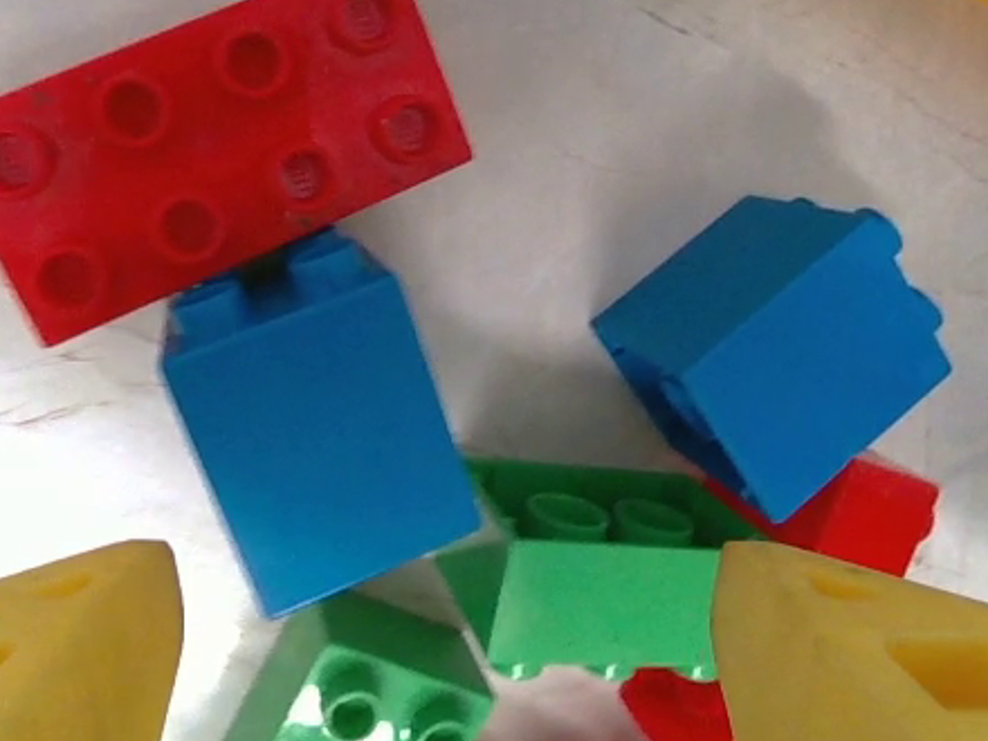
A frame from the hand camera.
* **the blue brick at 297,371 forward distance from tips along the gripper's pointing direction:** 2.6 centimetres.
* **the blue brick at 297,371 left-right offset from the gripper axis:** 1.9 centimetres to the left.
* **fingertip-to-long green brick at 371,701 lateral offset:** 1.1 centimetres to the left.
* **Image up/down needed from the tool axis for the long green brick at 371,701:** Down.
